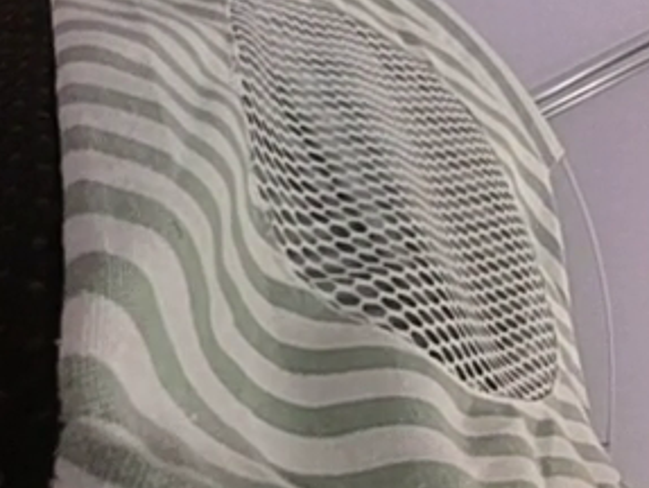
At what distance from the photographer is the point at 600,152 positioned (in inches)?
34.03

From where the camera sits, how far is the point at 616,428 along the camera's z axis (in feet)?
2.537

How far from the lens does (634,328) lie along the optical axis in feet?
2.615

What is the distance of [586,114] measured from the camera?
0.882 metres

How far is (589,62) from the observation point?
86.4 cm

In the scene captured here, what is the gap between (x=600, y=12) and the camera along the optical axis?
77.4 centimetres

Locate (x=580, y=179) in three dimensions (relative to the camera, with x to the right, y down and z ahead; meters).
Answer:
(0.297, -0.076, 0.863)

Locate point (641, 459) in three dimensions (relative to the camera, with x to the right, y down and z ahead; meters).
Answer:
(0.339, 0.230, 0.756)

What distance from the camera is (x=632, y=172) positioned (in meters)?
0.845

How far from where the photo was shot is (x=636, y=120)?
2.819ft

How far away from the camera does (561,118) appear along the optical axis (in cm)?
89.0
